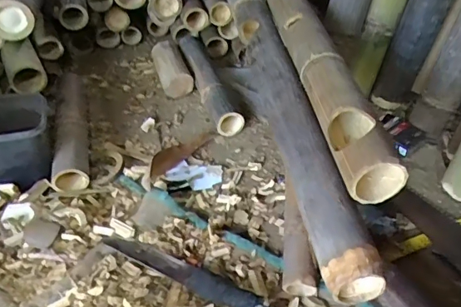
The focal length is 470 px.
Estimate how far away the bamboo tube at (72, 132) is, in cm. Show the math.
Edges: (70, 72), (70, 194)
True size ≈ 21.9 cm
Size in pixels = 194 − 72 = 122 px
Distance = focal length × true size / size in pixels = 470 × 21.9 / 122 = 84.4 cm
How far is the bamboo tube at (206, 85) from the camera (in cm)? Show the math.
Edges: (183, 34), (236, 134)
True size ≈ 23.4 cm
Size in pixels = √((236 − 183)² + (134 − 34)²) = 113 px
Distance = focal length × true size / size in pixels = 470 × 23.4 / 113 = 97.3 cm
